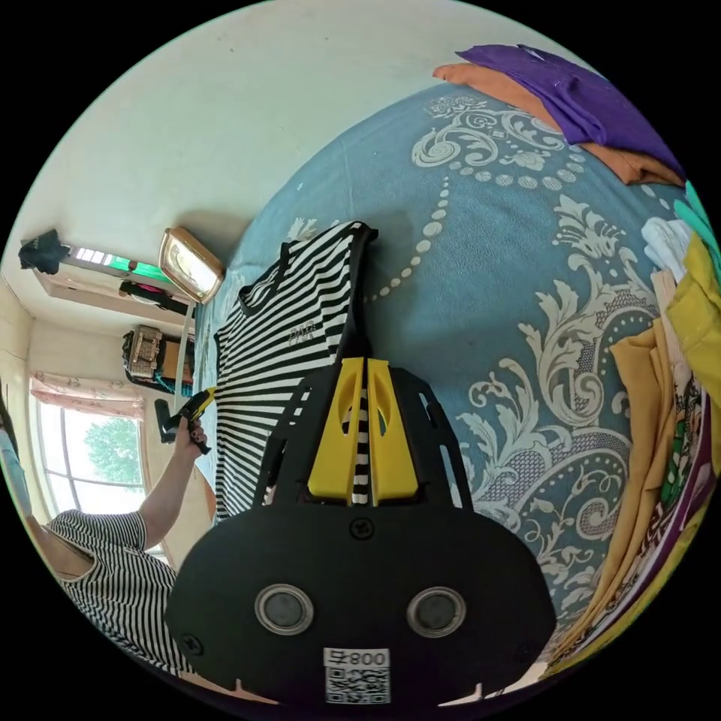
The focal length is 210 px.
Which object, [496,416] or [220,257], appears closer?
[496,416]

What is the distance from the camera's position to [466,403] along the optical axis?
0.600 feet

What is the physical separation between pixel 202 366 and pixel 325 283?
1.092m

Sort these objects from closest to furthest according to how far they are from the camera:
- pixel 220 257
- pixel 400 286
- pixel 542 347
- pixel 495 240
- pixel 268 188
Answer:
pixel 542 347, pixel 495 240, pixel 400 286, pixel 268 188, pixel 220 257

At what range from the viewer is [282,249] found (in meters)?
0.445

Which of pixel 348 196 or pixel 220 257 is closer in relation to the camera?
pixel 348 196

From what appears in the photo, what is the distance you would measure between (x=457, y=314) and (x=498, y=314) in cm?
4.2

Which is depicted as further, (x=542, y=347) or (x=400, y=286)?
(x=400, y=286)

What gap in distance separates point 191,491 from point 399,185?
16.057ft

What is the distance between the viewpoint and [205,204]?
2.110 ft

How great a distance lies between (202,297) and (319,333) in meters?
1.351

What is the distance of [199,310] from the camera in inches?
47.45

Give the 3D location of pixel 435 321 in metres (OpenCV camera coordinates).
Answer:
(0.079, -0.047, 0.216)

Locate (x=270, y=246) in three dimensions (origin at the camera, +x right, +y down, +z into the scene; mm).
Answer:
(-282, -365, 558)

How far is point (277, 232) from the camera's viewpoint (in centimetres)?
55.0

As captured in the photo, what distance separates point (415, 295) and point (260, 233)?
754mm

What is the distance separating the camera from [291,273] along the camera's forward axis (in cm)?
43.7

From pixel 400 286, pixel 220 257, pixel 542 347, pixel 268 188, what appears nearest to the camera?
pixel 542 347

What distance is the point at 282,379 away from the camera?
0.391m

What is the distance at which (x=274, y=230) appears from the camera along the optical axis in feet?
1.875

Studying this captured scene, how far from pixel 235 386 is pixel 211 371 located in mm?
430

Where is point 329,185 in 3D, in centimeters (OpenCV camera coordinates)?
(-8.0, -44.3, 40.8)

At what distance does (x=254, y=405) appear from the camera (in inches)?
18.26
